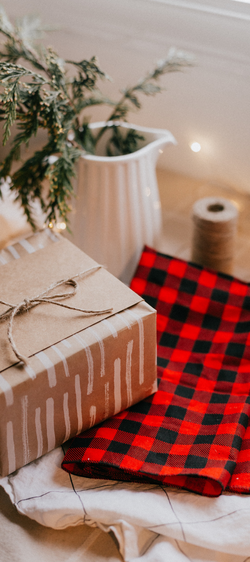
> Distance from camera to the spool of jute twine: does it exceed 400 millimetres?
Yes.
> Is the surface at 18,378 nearer the camera than the white ceramic pitcher, or is it the reverse?
The surface at 18,378.
> Which one's further back, the surface at 215,205 or the surface at 98,310?
The surface at 215,205.
> From where this photo was taken, how far away is the surface at 61,387? A rough figure will do.
565 millimetres.
> Measure the straight-line distance from the white ceramic pitcher seen at 119,202 to the spool of jute twine seen at 214,233. A rough figure will do.
137 millimetres.
